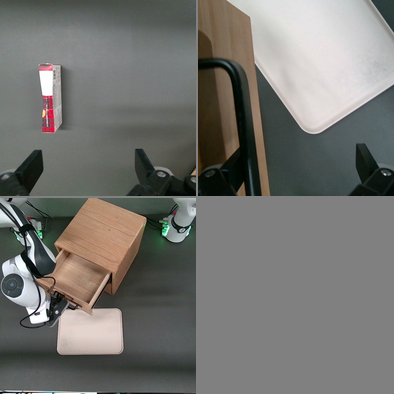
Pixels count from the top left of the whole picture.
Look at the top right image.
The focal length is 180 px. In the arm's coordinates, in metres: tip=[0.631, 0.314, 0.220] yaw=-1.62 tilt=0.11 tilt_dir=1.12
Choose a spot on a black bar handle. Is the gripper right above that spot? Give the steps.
Black bar handle: pixel (243, 113)
Going straight down, the gripper lands at: (320, 101)
Offset right in the image ≈ -0.034 m
Offset up in the image ≈ 0.037 m (as if seen from straight overhead; perspective puts the point's pixel below the landing spot)
Image right, in the arm's axes = (cos(yaw), sin(yaw)) = (cos(-1.62), sin(-1.62)) = (-0.049, -0.999)
Image up, in the arm's axes = (-sin(yaw), cos(yaw)) = (0.999, -0.049)
Move = offset right × image right + offset up × image up = -0.034 × (-0.049, -0.999) + 0.037 × (0.999, -0.049) = (0.039, 0.032) m
Goal = tip + move = (0.631, 0.314) + (0.039, 0.032) = (0.670, 0.346) m
Distance to move = √(0.039² + 0.032²) = 0.050 m
Lined up (within 0.02 m)? 0.050 ≥ 0.02, so no
